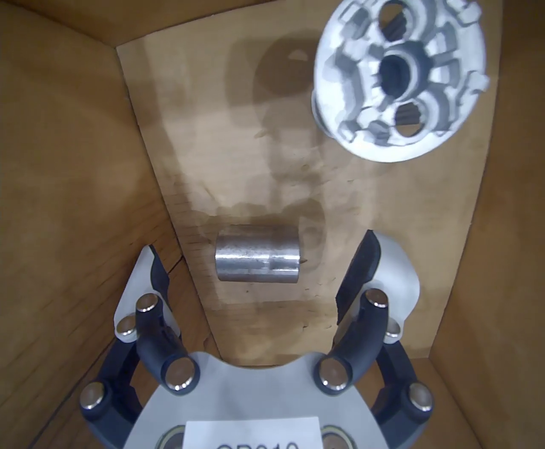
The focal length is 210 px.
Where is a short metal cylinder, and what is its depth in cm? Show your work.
Position in the image: (256, 260)
Edge pixels: (215, 254), (300, 254)
Span in the image = 300 - 215 = 85 px
True span ~ 5.2 cm
Depth = focal length * true span / span in the image = 210 * 5.2 / 85 = 12.8 cm
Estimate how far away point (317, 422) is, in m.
0.048
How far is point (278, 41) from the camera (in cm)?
10.6
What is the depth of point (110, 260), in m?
0.102
